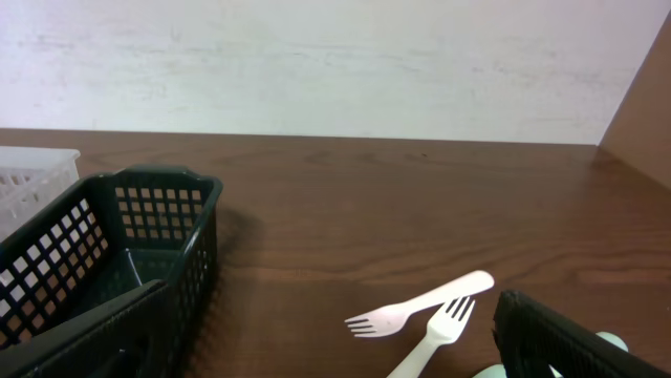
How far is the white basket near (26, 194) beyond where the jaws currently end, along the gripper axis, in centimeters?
About 17.8 centimeters.
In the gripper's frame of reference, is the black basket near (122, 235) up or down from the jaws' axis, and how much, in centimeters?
In the end effector's frame, the vertical correction needed to align with the black basket near (122, 235) is 11.2 centimeters down.
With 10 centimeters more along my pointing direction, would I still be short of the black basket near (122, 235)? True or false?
True
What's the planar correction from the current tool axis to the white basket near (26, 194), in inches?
The sideways and vertical offset from the gripper's axis to the white basket near (26, 194) is 10.0 inches to the left and 2.0 inches down.
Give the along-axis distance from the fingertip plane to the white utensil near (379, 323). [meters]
That'd be 0.143 meters.
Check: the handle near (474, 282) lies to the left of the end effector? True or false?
False
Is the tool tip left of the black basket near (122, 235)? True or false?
False
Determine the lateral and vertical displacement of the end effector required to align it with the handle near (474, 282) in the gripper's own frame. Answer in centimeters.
To center the handle near (474, 282) on the tool axis, the gripper moves 13.8 centimeters to the right and 15.2 centimeters down.
